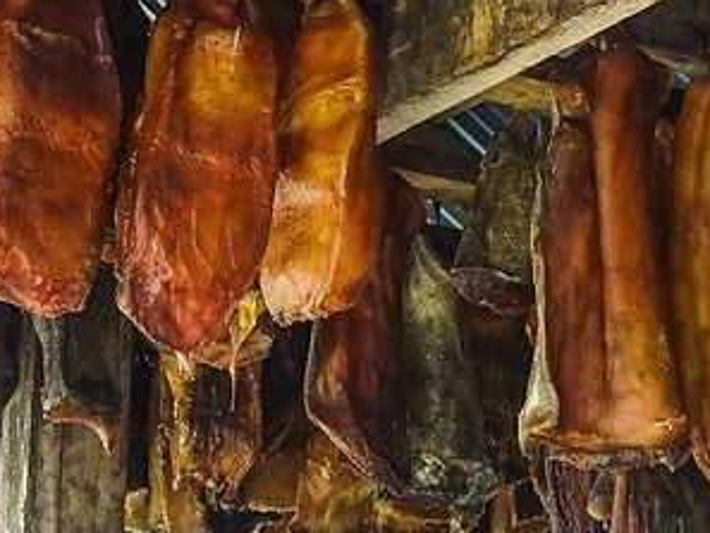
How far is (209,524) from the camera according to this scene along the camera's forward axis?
18.1 feet

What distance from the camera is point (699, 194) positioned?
3743mm

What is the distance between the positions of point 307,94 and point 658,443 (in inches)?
41.7

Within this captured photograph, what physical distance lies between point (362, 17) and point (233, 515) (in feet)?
8.18

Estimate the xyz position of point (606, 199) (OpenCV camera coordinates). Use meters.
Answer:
(0.55, -0.15, 3.75)

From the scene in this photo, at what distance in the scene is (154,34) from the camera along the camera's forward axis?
3453 mm

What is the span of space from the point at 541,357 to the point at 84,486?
4.80 ft

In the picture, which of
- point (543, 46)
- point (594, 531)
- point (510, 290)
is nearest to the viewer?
point (543, 46)

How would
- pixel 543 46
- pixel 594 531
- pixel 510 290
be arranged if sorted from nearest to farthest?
pixel 543 46 < pixel 510 290 < pixel 594 531

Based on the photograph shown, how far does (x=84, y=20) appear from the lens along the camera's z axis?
336 cm

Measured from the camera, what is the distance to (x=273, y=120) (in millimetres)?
3479

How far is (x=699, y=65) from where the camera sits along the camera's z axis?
157 inches

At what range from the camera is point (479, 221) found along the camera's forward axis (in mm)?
4188

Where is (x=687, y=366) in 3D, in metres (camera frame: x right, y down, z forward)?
(0.72, 0.21, 3.74)

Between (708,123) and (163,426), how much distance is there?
2131mm

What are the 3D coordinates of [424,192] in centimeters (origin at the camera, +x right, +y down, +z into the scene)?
(22, -23, 534)

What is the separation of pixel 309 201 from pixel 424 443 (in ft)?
4.36

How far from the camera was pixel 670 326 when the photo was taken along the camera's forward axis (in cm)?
375

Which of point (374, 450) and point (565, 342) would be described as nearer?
point (565, 342)

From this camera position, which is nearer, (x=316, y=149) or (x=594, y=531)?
(x=316, y=149)

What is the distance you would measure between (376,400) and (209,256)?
122 cm

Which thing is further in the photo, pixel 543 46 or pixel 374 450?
pixel 374 450

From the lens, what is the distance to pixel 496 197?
4.19m
